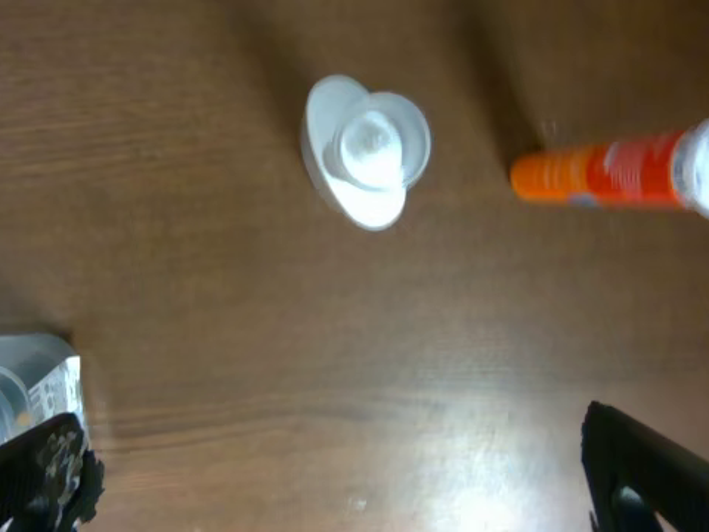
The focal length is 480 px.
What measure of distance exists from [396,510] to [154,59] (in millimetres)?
319

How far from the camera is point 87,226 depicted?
265 mm

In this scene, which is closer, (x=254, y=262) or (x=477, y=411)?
(x=254, y=262)

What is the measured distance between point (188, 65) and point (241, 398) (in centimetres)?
19.9

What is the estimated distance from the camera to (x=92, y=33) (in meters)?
0.250

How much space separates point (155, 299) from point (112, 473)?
0.386 feet

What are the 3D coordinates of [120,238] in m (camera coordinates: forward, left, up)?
(0.269, 0.137, 0.016)

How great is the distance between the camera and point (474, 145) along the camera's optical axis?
29.3 centimetres

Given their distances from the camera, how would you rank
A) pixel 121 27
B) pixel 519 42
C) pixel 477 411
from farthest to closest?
pixel 477 411, pixel 519 42, pixel 121 27

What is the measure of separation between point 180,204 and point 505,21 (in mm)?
217

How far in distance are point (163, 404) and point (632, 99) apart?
1.125 ft

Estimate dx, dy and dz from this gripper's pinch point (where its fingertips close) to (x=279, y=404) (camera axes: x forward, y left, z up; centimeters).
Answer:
(20.5, 3.9, -5.3)

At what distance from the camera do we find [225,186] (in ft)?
0.898

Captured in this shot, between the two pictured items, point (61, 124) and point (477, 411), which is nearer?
point (61, 124)

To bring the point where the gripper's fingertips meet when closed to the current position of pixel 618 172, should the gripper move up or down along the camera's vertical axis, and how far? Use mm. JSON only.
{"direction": "up", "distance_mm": 73}

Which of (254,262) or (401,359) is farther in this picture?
(401,359)

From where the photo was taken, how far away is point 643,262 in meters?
0.322

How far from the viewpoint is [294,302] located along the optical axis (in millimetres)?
291

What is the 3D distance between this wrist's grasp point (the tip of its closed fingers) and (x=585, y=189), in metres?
0.191

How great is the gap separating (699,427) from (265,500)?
0.301m

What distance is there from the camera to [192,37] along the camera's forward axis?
258mm

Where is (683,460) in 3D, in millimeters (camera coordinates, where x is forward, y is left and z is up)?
(75, -49, -29)

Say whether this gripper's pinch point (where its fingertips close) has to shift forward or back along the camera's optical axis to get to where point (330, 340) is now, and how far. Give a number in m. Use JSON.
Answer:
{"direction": "forward", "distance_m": 0.203}

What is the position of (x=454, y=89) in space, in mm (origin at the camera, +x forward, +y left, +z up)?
(285, -58, 103)

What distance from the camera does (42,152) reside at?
0.255 meters

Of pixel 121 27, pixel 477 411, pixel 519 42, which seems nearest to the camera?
pixel 121 27

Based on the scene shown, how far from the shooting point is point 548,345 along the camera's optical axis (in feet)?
1.054
